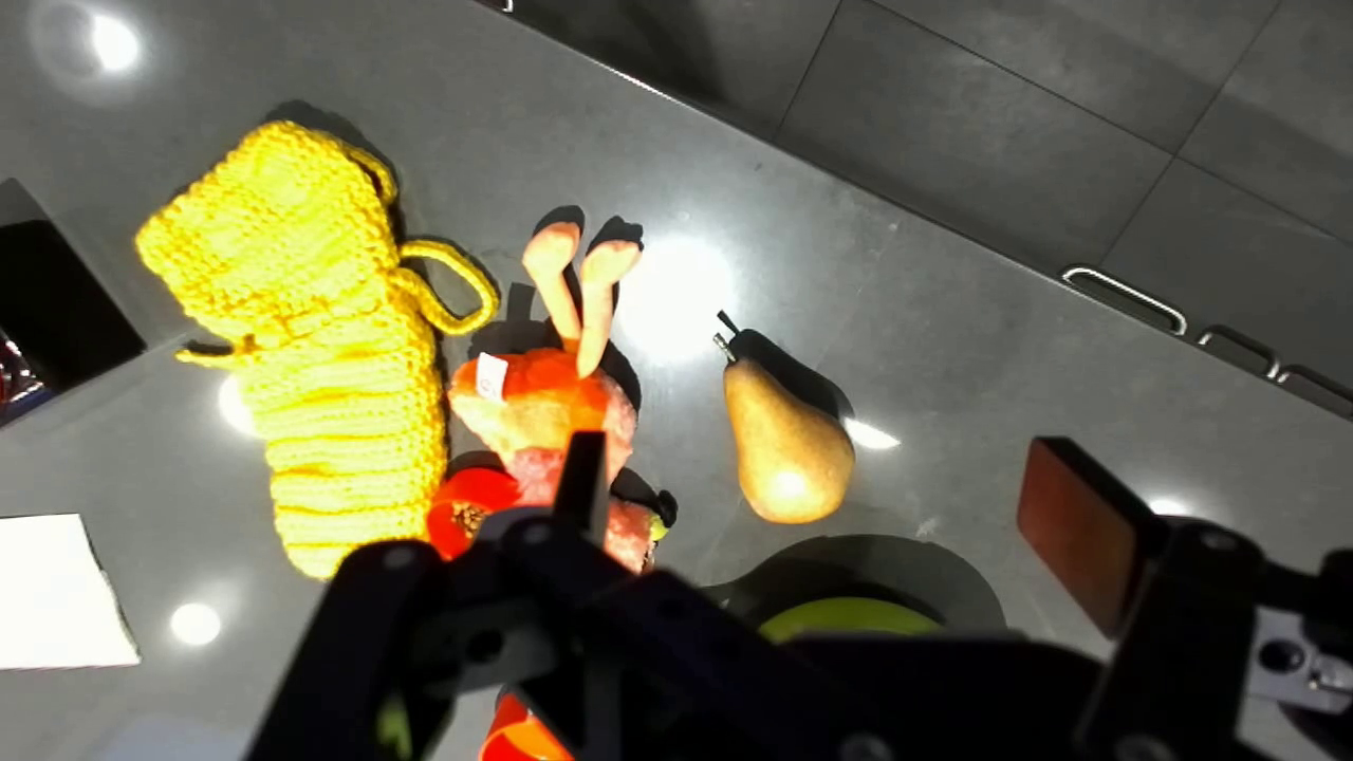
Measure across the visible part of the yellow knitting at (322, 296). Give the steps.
True size ≈ 22.6 cm
Edge pixels: (240, 145), (431, 496)
Size in the image = √((431 − 240)² + (496 − 145)²) = 400 px
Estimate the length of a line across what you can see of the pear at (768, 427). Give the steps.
True size ≈ 5.6 cm
Edge pixels: (734, 434), (832, 417)
Size in the image = √((832 − 734)² + (434 − 417)²) = 99 px
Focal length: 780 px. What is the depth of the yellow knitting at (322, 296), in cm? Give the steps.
Distance from the camera = focal length × true size ÷ size in the image = 780 × 22.6 ÷ 400 = 44.1 cm
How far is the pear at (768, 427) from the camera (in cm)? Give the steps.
Distance from the camera = focal length × true size ÷ size in the image = 780 × 5.6 ÷ 99 = 44.1 cm
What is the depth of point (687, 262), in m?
0.447
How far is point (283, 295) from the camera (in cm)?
44.7
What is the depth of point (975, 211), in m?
1.347
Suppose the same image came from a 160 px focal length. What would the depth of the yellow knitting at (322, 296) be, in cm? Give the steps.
Distance from the camera = focal length × true size ÷ size in the image = 160 × 22.6 ÷ 400 = 9.0 cm
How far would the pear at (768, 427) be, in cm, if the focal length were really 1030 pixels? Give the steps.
Distance from the camera = focal length × true size ÷ size in the image = 1030 × 5.6 ÷ 99 = 58.3 cm
